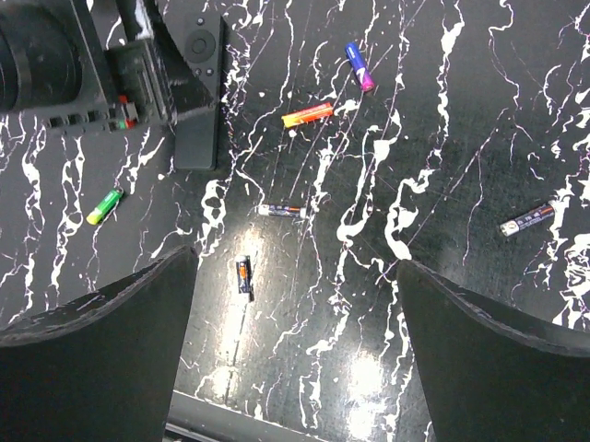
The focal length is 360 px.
Are the gripper fingertips closer than 43cm to the orange-red battery seen at (306, 114)? -> yes
